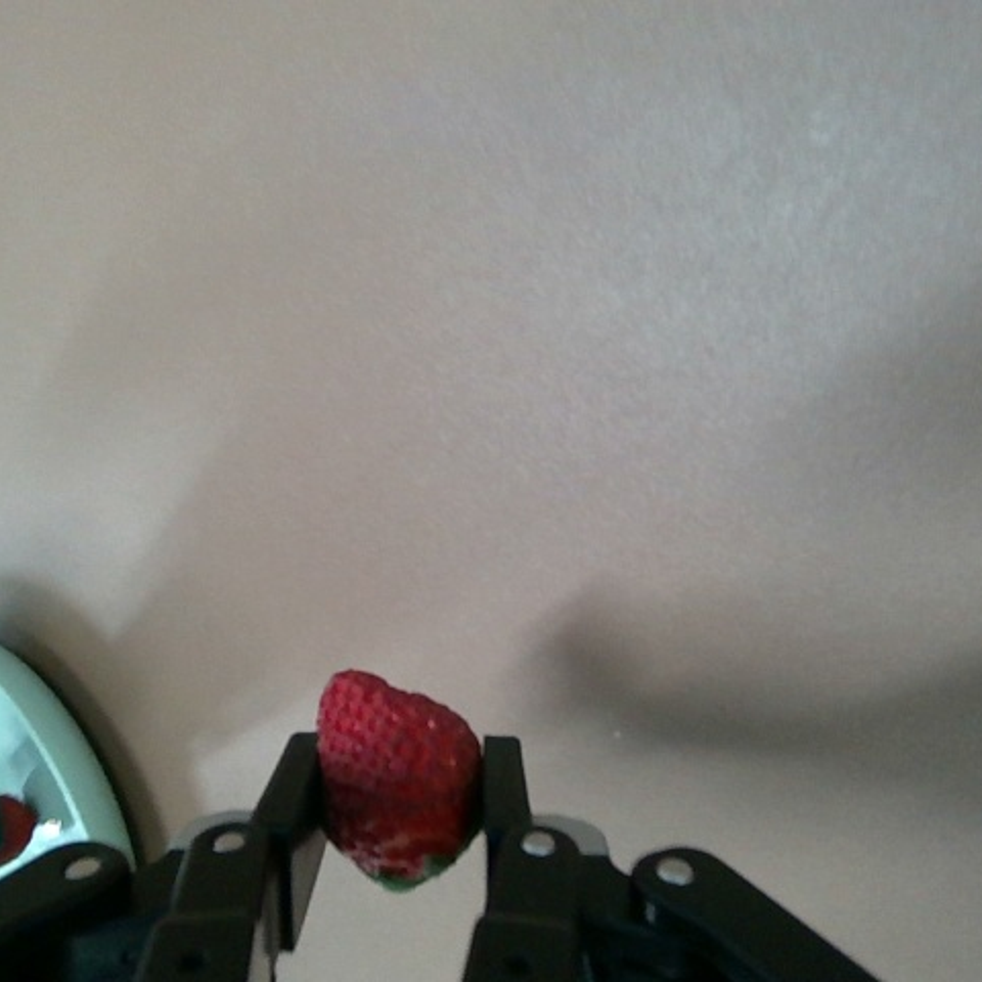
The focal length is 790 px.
The camera is separated from the red strawberry at 399,755 by 14 cm.
The red strawberry at 399,755 is roughly 3 cm across.
